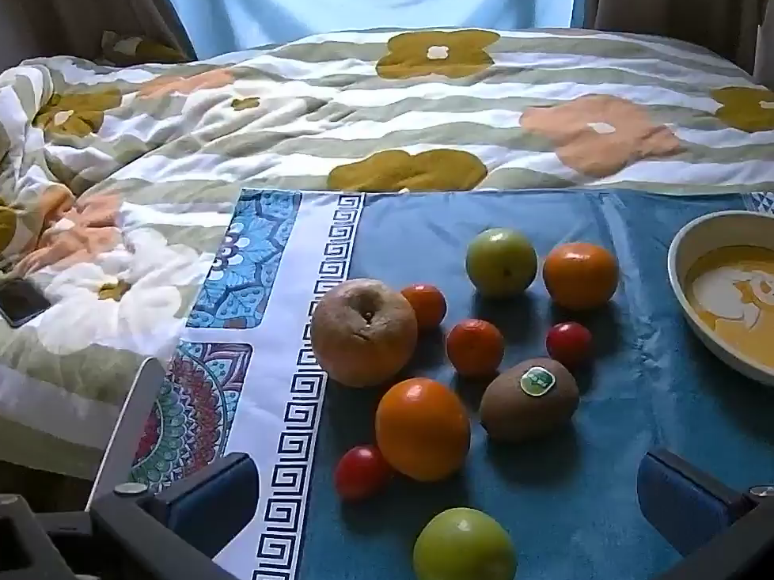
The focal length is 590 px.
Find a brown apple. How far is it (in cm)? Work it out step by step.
Position in the image: (362, 331)
Opposite edges: (364, 278), (364, 388)
Apparent size = 388 - 278 = 110 px
Physical size ≈ 7.2 cm
Distance from the camera = focal length * physical size / apparent size = 590 * 7.2 / 110 = 38.6 cm
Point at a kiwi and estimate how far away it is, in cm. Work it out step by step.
Position in the image: (529, 400)
Opposite edges: (479, 414), (577, 386)
Apparent size = sqrt((577 - 479)^2 + (414 - 386)^2) = 102 px
Physical size ≈ 6.4 cm
Distance from the camera = focal length * physical size / apparent size = 590 * 6.4 / 102 = 37.0 cm
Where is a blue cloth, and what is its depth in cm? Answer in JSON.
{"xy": [577, 486], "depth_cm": 34.7}
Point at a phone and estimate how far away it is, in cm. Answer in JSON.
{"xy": [18, 303], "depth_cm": 75.2}
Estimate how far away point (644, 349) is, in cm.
41.8
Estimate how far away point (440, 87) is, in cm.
114.3
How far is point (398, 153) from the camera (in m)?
0.959
